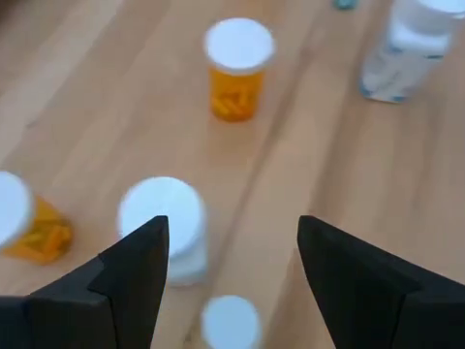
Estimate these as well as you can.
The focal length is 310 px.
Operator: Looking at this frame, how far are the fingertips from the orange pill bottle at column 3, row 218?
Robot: The orange pill bottle at column 3, row 218 is 125 millimeters away.
